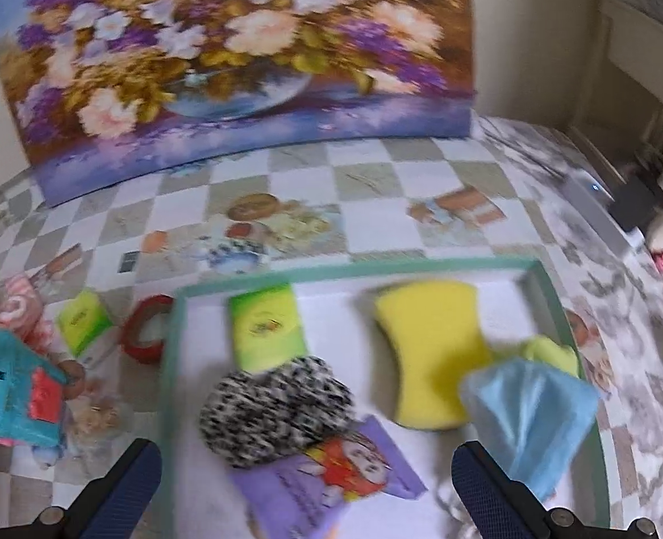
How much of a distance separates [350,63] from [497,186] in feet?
0.689

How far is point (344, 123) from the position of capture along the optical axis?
39.3 cm

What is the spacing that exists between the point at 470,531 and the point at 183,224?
361 mm

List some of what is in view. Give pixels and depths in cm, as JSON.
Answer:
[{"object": "blue face mask", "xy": [530, 417], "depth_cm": 14.6}, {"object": "green tissue pack", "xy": [266, 326], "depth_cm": 22.8}, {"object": "leopard scrunchie", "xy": [275, 417], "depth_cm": 19.3}, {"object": "yellow sponge", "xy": [428, 354], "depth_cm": 20.8}, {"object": "purple cartoon packet", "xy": [326, 490], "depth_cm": 14.9}, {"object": "teal-rimmed white tray", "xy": [170, 394], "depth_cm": 20.2}]

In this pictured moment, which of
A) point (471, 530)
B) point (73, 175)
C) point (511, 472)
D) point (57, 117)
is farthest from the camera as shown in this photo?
point (73, 175)

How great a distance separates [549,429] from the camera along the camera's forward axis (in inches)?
5.33

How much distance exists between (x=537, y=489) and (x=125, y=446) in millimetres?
276

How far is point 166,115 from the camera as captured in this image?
355 mm

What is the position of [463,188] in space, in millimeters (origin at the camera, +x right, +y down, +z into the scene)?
(140, -90, 348)

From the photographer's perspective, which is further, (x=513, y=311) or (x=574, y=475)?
(x=513, y=311)

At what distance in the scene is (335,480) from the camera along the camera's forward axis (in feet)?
0.505

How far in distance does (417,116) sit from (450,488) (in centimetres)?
38.7

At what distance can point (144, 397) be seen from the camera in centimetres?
22.5

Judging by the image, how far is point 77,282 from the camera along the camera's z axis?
0.297 metres

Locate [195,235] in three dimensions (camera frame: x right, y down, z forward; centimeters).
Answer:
(-13.0, -3.7, 32.0)

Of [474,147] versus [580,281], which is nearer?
[580,281]

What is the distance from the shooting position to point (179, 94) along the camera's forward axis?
1.127 feet

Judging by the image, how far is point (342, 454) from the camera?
170 millimetres
